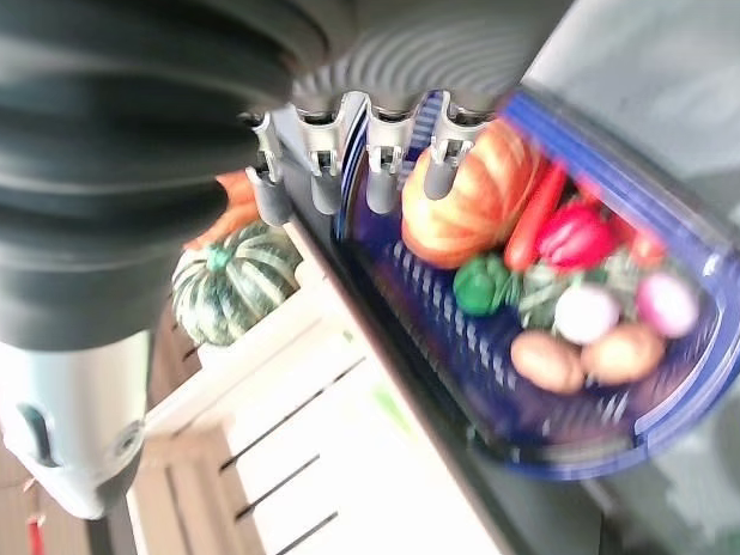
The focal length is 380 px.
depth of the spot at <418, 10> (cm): 7
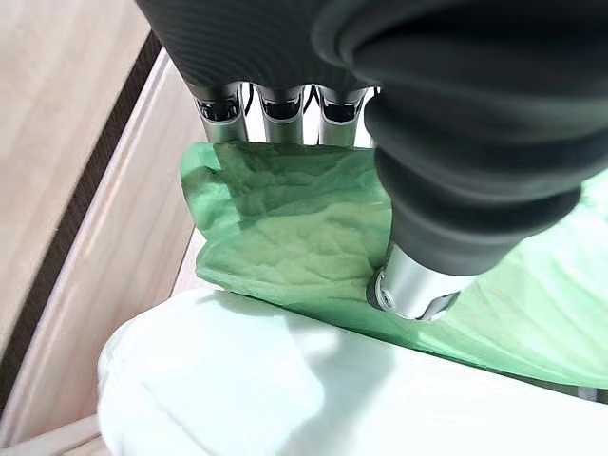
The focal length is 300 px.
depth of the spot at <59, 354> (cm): 8
